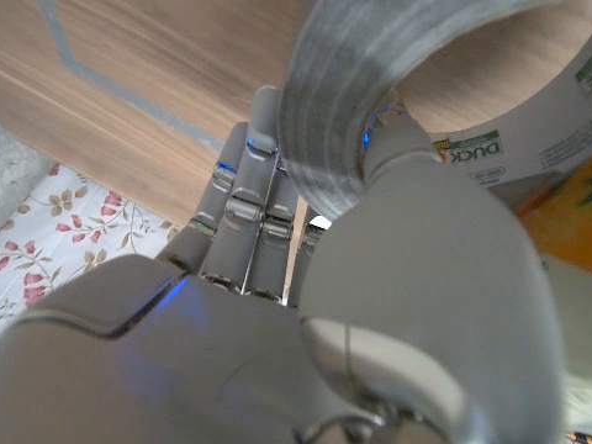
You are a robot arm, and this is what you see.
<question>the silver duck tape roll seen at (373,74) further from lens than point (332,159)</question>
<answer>nope</answer>
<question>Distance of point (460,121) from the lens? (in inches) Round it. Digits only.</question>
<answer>8</answer>
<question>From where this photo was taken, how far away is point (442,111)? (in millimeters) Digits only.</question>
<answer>190</answer>
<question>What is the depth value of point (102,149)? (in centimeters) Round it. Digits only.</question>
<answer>38</answer>
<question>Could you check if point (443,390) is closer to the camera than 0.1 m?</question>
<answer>yep</answer>
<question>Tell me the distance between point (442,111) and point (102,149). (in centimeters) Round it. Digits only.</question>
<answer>42</answer>
